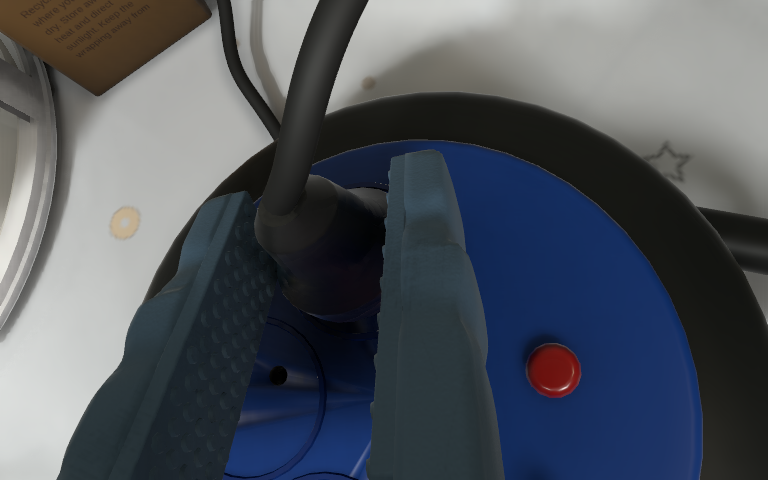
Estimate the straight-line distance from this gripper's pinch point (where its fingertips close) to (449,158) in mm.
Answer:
28

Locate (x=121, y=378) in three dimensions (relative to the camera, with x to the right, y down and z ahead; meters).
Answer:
(-0.042, 0.022, 0.097)

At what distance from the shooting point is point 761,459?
0.433ft

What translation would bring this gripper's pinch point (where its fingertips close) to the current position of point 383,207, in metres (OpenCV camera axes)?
(-0.004, 0.002, -0.001)

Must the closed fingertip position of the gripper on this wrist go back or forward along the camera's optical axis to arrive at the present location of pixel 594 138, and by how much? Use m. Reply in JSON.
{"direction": "forward", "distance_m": 0.024}

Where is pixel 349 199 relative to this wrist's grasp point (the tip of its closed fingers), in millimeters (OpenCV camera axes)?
(-11, 2, -17)

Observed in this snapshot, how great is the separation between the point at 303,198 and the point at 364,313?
1.72 inches

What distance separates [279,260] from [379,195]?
3.2 cm

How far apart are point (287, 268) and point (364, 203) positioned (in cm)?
2.1

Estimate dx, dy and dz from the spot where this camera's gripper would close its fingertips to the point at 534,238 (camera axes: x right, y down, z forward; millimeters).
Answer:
(33, 9, 11)

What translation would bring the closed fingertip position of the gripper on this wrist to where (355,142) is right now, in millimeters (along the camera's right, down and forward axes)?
(-12, -18, 35)

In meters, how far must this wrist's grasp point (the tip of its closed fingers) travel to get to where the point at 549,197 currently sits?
0.039

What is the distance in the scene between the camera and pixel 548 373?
0.136m

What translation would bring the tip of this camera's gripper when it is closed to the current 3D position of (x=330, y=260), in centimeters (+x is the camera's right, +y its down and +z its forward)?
(-1.4, 1.4, -1.6)

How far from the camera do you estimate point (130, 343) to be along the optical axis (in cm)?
10.4

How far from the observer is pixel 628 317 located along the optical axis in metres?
0.138

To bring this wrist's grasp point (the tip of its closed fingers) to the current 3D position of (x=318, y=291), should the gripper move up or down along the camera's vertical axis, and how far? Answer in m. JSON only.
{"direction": "down", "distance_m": 0.021}

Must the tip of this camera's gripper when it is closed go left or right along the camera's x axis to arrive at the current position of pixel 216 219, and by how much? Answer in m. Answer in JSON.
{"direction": "left", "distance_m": 0.039}

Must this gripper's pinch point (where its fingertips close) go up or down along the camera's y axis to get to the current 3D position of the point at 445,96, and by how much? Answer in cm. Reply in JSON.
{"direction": "up", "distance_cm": 3.2}

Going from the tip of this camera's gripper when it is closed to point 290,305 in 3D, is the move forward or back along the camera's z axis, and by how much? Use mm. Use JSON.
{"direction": "forward", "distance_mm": 23}
